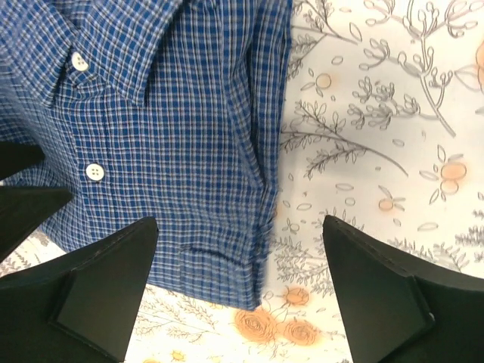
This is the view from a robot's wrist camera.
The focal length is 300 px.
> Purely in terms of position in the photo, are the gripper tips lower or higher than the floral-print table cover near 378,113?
Lower.
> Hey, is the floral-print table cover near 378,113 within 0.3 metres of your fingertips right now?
Yes.
